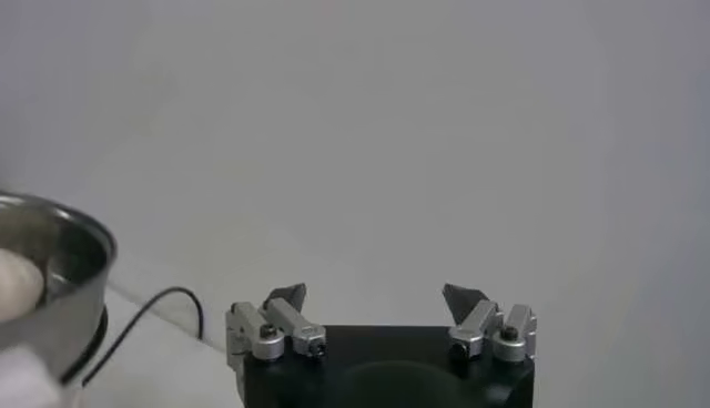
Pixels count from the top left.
Quick check: how far is pixel (485, 194) from pixel (643, 286), in centimeters?
Answer:
About 17 cm
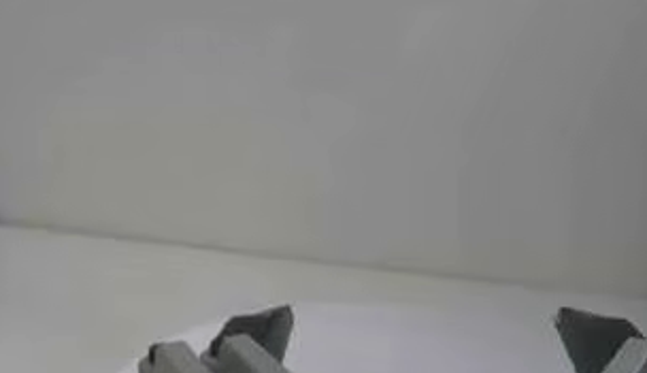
Quick check: how far is pixel (445, 13) from pixel (122, 256), in centimeters?
Answer:
About 34 cm
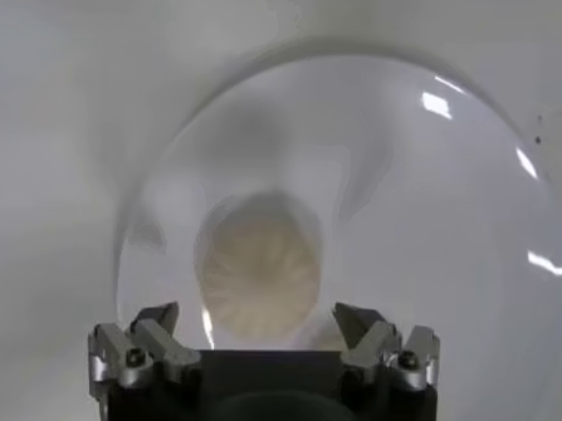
Quick check: how far is pixel (117, 148) from pixel (13, 420), in centimeters?
Answer:
About 20 cm
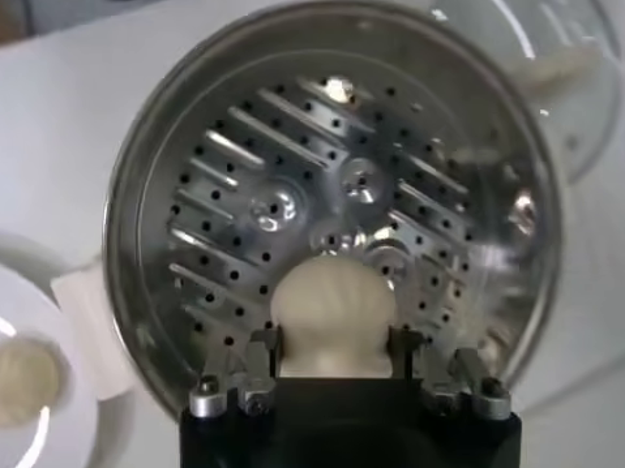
Quick check: how far is pixel (396, 382) from pixel (193, 446), in centimeters?
Answer:
About 8 cm
